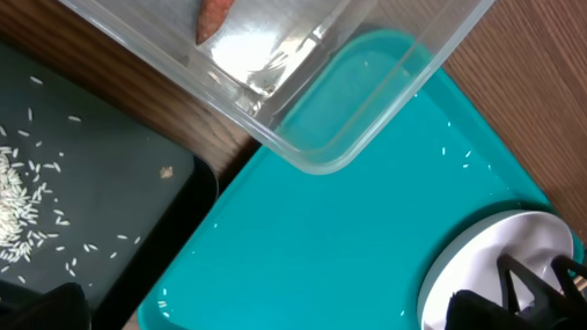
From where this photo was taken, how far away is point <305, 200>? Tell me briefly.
Point <305, 200> is at a depth of 0.300 meters.

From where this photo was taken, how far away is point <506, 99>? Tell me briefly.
Point <506, 99> is at a depth of 0.335 meters.

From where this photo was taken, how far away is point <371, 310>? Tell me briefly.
Point <371, 310> is at a depth of 0.376 meters.

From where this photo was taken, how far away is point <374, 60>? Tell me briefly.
Point <374, 60> is at a depth of 0.273 meters.

